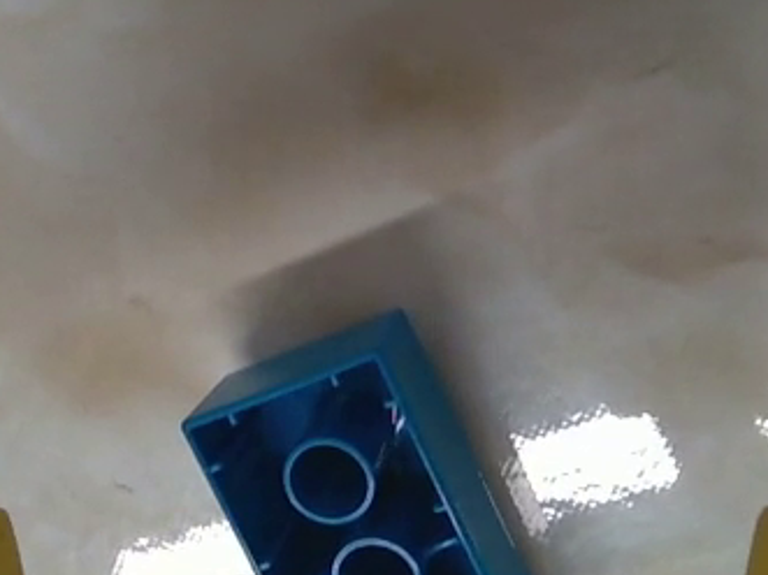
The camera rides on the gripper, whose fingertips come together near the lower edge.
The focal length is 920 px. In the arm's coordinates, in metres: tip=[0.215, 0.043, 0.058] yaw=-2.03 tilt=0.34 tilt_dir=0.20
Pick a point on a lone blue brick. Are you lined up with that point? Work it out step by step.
Lone blue brick: pixel (379, 557)
Going straight down, the gripper lands at: (434, 419)
Error right in the picture ~ -0.009 m
Error up in the picture ~ -0.025 m
Picture right, in the arm's axes = (cos(yaw), sin(yaw)) = (cos(-2.03), sin(-2.03)) = (-0.443, -0.896)
Picture up, in the arm's axes = (-sin(yaw), cos(yaw)) = (0.896, -0.443)
Move = error right * picture right + error up * picture up = -0.009 * (-0.443, -0.896) + (-0.025) * (0.896, -0.443) = (-0.018, 0.019) m
Target = tip + move = (0.215, 0.043) + (-0.018, 0.019) = (0.197, 0.062) m
Distance to move = sqrt((-0.018)**2 + 0.019**2) = 0.026 m
Lined up (within 0.02 m)? 0.026 >= 0.02, so no
